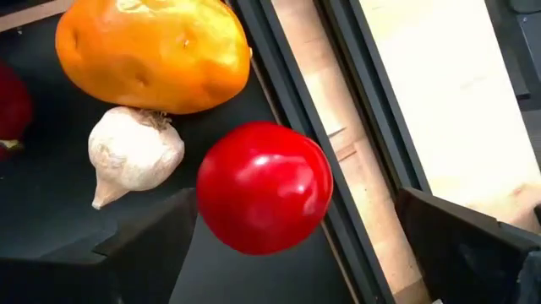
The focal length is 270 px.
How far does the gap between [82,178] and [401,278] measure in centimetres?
23.2

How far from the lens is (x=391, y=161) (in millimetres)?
191

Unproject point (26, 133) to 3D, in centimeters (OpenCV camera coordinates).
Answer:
(-14.8, -1.2, 16.1)

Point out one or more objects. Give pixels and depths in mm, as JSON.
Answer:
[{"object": "white garlic", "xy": [133, 151], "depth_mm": 137}, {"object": "red tomato", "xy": [264, 187], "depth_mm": 124}]

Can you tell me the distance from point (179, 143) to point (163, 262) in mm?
84

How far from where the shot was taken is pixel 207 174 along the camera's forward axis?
133 mm

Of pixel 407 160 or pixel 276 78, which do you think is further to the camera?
pixel 407 160

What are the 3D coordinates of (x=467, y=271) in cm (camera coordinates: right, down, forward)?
(5.1, 3.2, 7.2)

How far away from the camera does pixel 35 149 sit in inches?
6.38

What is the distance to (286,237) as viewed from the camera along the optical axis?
13.0 cm

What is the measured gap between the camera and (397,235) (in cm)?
20.4

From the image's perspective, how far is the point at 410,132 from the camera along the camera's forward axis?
19.6 centimetres

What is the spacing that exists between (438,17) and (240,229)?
0.678ft

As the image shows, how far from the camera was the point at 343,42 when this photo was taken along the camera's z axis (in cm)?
18.2

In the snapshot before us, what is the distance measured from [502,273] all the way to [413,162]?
0.458 ft

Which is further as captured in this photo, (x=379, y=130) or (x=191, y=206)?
(x=379, y=130)

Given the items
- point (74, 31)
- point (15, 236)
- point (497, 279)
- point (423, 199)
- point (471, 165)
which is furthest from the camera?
point (471, 165)

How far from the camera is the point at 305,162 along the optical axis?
13.1 cm
